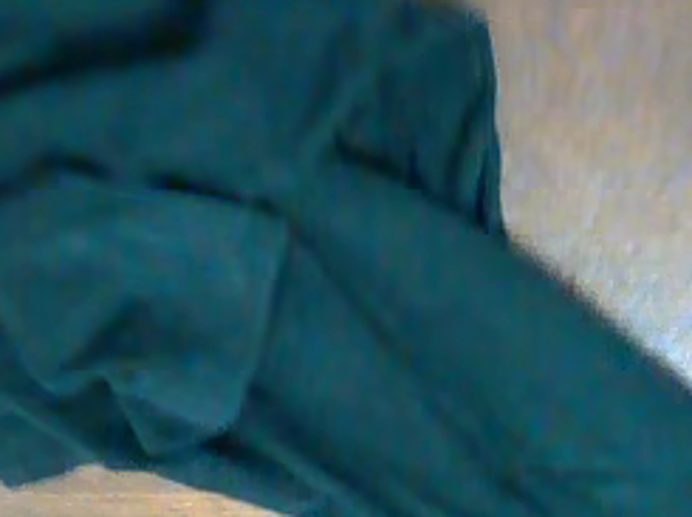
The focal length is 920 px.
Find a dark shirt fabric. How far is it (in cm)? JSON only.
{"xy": [142, 151], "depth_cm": 26.7}
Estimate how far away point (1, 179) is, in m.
0.27
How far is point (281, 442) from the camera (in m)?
0.29
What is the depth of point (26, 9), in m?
0.28
